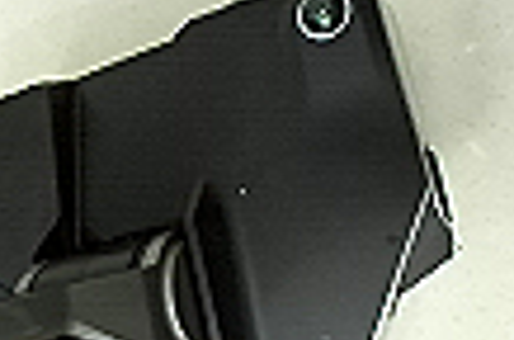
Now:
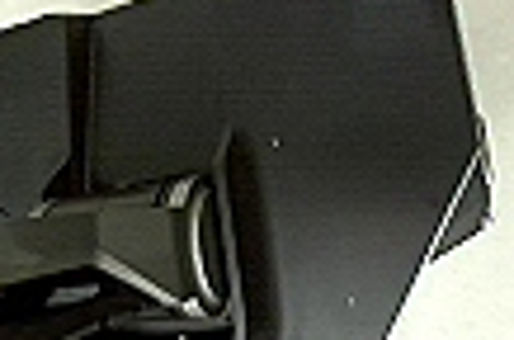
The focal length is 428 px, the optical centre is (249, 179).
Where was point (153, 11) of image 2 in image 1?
[125, 75]
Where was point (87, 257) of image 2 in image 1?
[59, 328]
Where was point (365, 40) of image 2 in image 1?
[317, 91]
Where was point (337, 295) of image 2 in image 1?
[311, 334]
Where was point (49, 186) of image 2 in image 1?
[40, 248]
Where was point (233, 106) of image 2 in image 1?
[202, 161]
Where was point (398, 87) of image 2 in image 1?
[350, 132]
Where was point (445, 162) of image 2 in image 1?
[400, 200]
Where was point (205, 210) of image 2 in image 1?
[177, 265]
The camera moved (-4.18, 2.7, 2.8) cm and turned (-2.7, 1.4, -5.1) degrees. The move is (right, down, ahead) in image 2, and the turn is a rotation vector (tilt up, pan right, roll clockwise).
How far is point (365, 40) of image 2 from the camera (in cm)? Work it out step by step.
Match in image 1: (317, 91)
Lens distortion: small
Corrected for the turn = (317, 91) rotated by (2.7, -1.4, 5.1) degrees = (315, 76)
Disparity in x = 315 - 365 = -50 px
Pixels from centre = 315 - 249 = 66 px
Depth = (focal length × move right - pixels from centre × move ahead) / disparity = (428 × (-4.18) - 66 × 2.8) / (-50) = (-1789.04 - 184.8) / (-50) = -1973.84 / (-50) = 39.5 cm
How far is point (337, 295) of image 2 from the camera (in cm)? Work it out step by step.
Match in image 1: (311, 334)
Lens distortion: small
Corrected for the turn = (311, 334) rotated by (2.7, -1.4, 5.1) degrees = (287, 315)
Disparity in x = 287 - 337 = -50 px
Pixels from centre = 287 - 249 = 38 px
Depth = (focal length × move right - pixels from centre × move ahead) / disparity = (428 × (-4.18) - 38 × 2.8) / (-50) = (-1789.04 - 106.4) / (-50) = -1895.44 / (-50) = 37.9 cm
